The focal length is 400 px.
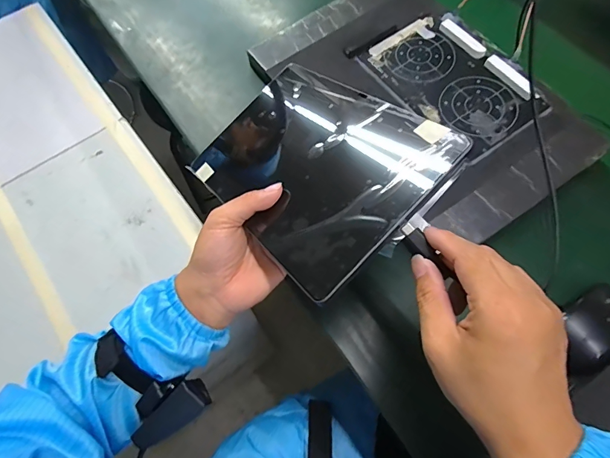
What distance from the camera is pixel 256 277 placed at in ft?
1.211

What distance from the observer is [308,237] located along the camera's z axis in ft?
1.048

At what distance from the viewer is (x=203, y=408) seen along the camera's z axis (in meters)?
0.362

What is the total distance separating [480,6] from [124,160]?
631 mm

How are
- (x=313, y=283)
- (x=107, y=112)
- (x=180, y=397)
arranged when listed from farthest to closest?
1. (x=107, y=112)
2. (x=180, y=397)
3. (x=313, y=283)

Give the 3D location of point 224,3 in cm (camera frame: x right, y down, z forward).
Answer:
(-12.3, -34.4, 60.9)

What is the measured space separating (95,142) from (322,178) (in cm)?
49.6

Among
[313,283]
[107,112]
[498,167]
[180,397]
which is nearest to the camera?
[313,283]

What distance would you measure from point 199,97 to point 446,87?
1.054 ft

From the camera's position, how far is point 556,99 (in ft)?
1.540

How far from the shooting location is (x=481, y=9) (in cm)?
64.9

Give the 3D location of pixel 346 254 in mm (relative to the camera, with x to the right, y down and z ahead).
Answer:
(31, 19, 295)

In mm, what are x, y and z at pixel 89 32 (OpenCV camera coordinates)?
(-615, -560, 1136)

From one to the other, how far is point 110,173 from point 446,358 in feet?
1.915

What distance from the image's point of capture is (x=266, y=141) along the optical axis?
0.402m

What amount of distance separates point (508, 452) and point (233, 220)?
0.833 ft

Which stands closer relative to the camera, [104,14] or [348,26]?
[348,26]

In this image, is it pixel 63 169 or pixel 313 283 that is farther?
pixel 63 169

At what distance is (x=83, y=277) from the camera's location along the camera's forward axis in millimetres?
570

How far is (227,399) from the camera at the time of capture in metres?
1.018

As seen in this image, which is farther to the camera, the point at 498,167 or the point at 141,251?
the point at 141,251

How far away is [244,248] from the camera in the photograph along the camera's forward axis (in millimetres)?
362

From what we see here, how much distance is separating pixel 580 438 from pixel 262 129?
35.5 centimetres
